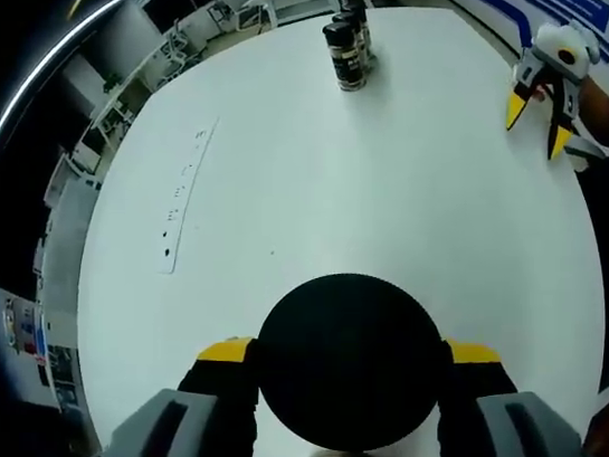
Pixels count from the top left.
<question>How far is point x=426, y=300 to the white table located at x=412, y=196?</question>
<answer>10.4 centimetres</answer>
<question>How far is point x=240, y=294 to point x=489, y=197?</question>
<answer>28.8 centimetres</answer>
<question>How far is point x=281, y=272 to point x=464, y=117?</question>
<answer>29.4 centimetres</answer>
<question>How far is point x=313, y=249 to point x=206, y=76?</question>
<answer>63.3 centimetres</answer>
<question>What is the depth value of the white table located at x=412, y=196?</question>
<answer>21.9 centimetres</answer>
